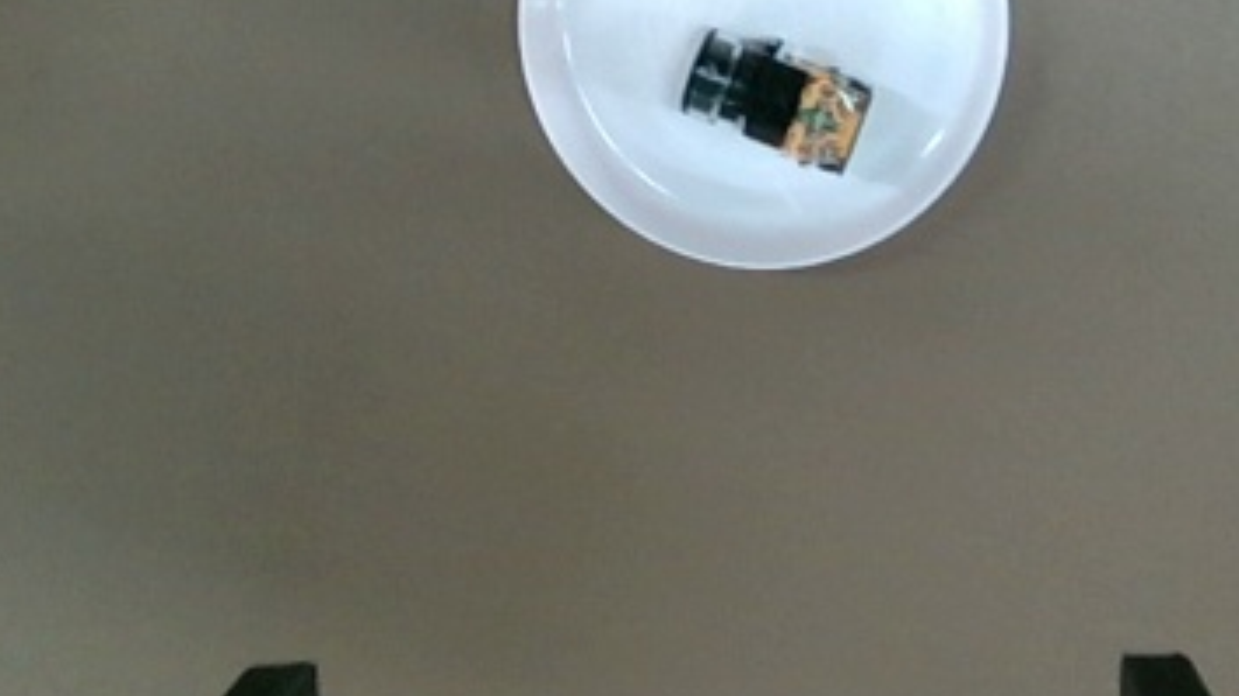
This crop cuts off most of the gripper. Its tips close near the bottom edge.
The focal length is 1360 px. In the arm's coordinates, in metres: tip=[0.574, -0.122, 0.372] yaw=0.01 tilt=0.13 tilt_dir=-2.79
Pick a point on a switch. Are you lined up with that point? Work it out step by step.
Switch: pixel (778, 99)
Going straight down, the gripper lands at: (888, 196)
Error right in the picture ~ -0.040 m
Error up in the picture ~ 0.038 m
Picture right, in the arm's axes = (cos(yaw), sin(yaw)) = (cos(0.01), sin(0.01)) = (1.000, 0.010)
Picture up, in the arm's axes = (-sin(yaw), cos(yaw)) = (-0.010, 1.000)
Move = error right * picture right + error up * picture up = -0.040 * (1.000, 0.010) + 0.038 * (-0.010, 1.000) = (-0.040, 0.038) m
New position = tip + move = (0.574, -0.122) + (-0.040, 0.038) = (0.534, -0.084) m
Distance to move = sqrt((-0.040)**2 + 0.038**2) = 0.055 m
Lined up (within 0.02 m)? 0.055 >= 0.02, so no
